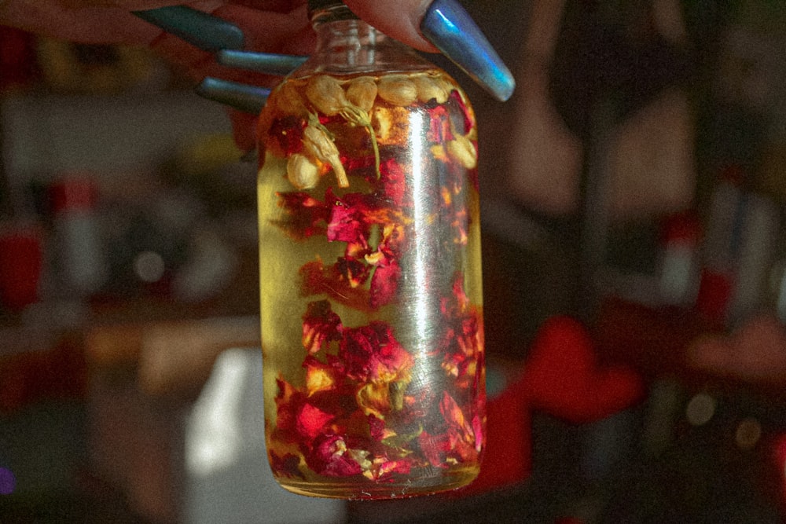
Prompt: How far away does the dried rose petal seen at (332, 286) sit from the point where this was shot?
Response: 24.1 cm.

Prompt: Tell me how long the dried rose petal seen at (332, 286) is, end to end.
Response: 1.7 cm.

